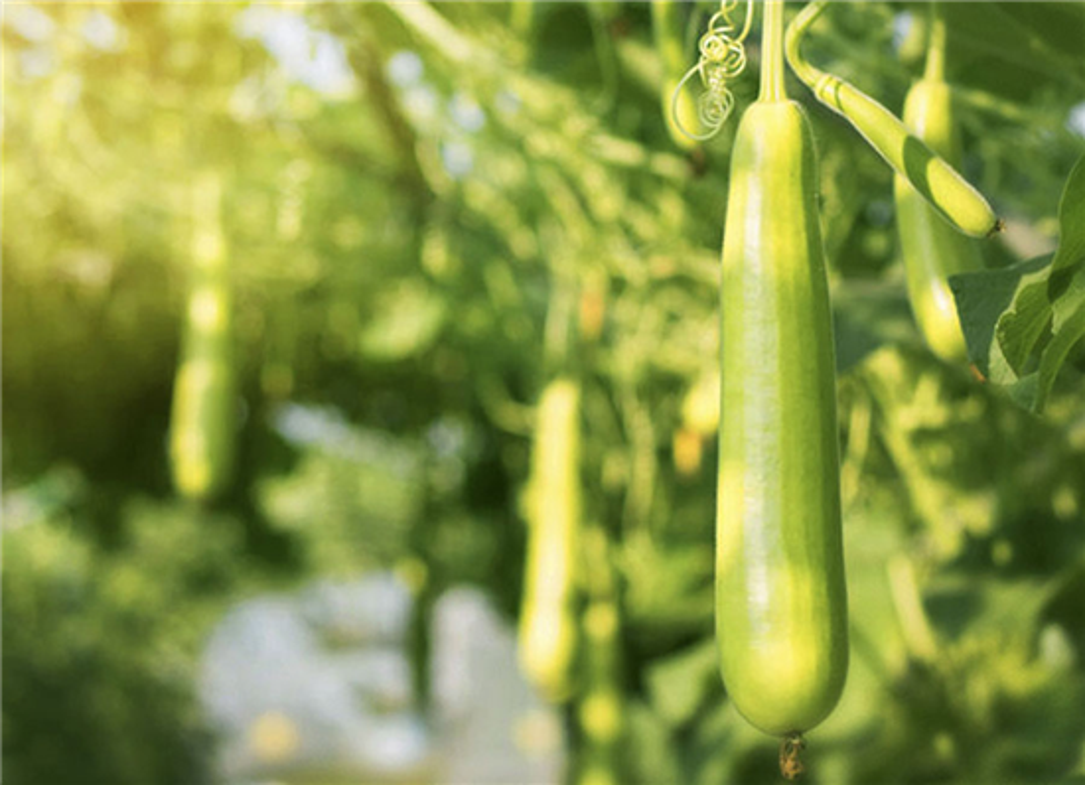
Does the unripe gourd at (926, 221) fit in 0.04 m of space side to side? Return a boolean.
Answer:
false
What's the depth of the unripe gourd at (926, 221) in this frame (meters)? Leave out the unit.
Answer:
1.98
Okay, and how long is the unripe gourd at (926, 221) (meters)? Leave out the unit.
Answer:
0.33
